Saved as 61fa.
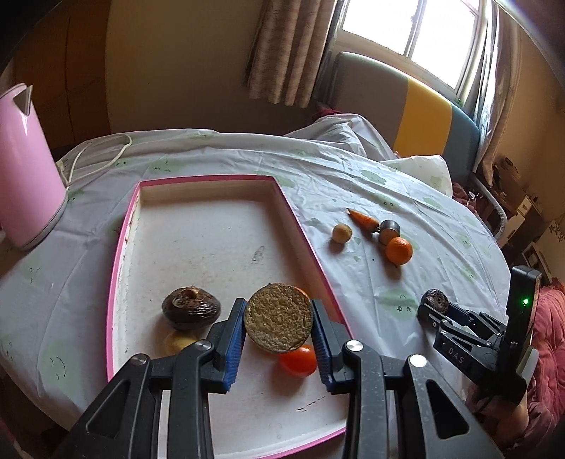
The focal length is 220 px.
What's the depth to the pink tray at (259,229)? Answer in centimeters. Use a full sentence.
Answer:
From where the picture was taken, the pink tray at (259,229) is about 25.9 centimeters away.
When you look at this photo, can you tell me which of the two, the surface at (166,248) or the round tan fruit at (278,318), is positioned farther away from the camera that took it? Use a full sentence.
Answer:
Between the round tan fruit at (278,318) and the surface at (166,248), the one that lies farther from the camera is the surface at (166,248).
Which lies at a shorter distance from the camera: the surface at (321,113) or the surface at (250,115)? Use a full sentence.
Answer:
Of the two, the surface at (321,113) and the surface at (250,115), the one nearest the camera is the surface at (321,113).
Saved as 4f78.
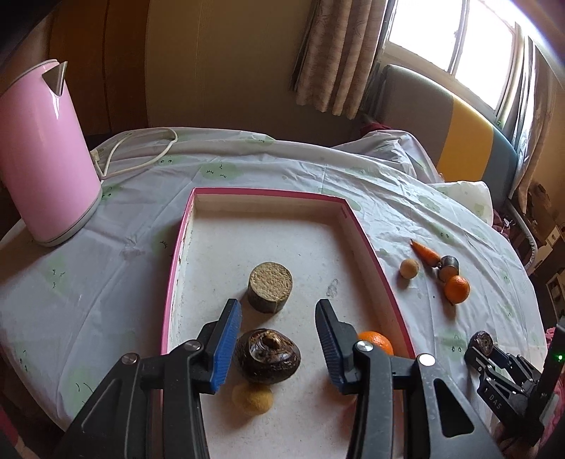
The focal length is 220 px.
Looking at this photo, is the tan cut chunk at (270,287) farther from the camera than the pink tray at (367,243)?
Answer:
No
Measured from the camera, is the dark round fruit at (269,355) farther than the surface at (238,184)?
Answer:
No
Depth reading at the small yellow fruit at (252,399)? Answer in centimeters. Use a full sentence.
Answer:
The distance from the camera to the small yellow fruit at (252,399) comes out to 11.2 centimeters.
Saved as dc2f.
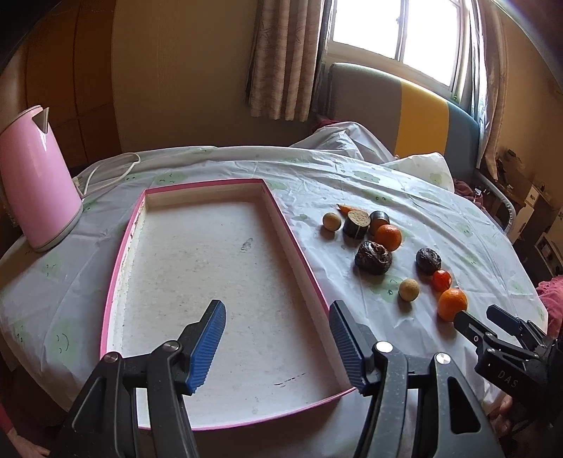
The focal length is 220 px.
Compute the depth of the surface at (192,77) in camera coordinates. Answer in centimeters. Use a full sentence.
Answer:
The distance from the camera to the surface at (192,77) comes out to 94.7 centimeters.
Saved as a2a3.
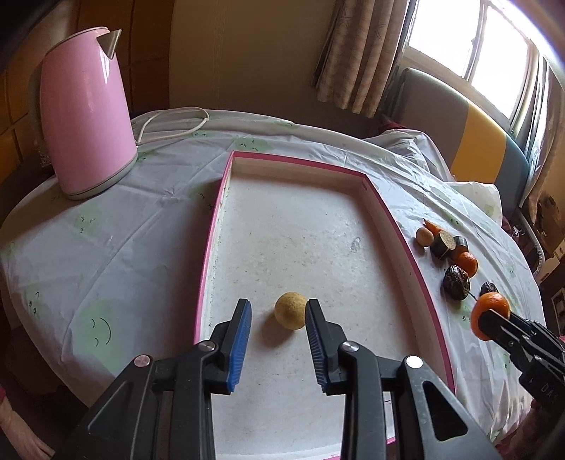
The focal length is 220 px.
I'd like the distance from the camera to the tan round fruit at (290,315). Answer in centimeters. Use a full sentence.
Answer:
From the viewpoint of this photo, the tan round fruit at (290,315) is 13.9 centimeters away.
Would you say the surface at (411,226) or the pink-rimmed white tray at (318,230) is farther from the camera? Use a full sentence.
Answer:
Between the surface at (411,226) and the pink-rimmed white tray at (318,230), the object deeper in the scene is the surface at (411,226).
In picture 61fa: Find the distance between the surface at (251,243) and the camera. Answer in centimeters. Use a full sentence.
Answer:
Seen from the camera, the surface at (251,243) lies at a depth of 24.2 centimeters.
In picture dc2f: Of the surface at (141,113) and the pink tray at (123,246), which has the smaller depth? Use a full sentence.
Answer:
Looking at the surface at (141,113) and the pink tray at (123,246), the camera sits closer to the pink tray at (123,246).
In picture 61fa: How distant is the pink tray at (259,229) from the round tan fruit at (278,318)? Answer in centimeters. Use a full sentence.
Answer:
A straight line from the round tan fruit at (278,318) to the pink tray at (259,229) would be 16.1 centimeters long.
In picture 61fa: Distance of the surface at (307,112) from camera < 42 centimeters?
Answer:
No
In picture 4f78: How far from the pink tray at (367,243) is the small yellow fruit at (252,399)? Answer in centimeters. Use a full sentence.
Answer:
Taking depth into account, the small yellow fruit at (252,399) and the pink tray at (367,243) are 18.4 centimeters apart.
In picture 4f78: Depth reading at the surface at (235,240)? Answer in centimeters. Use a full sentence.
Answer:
Relative to the camera, the surface at (235,240) sits at a depth of 22.5 centimeters.
